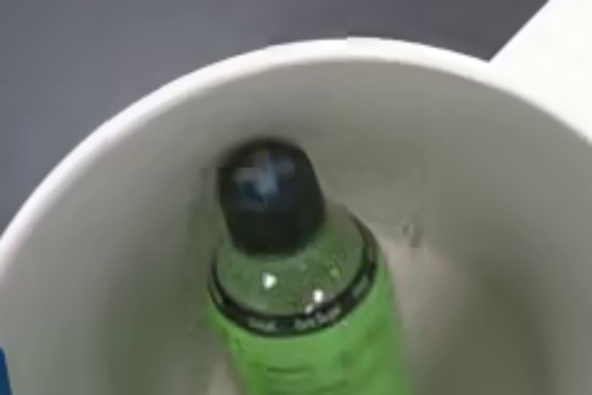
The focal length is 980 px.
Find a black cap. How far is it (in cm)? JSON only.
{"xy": [263, 196], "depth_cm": 29.3}
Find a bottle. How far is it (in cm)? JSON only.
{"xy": [310, 323], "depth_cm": 30.7}
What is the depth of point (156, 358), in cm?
37.6
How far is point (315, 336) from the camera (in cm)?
30.8
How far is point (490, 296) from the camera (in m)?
0.456
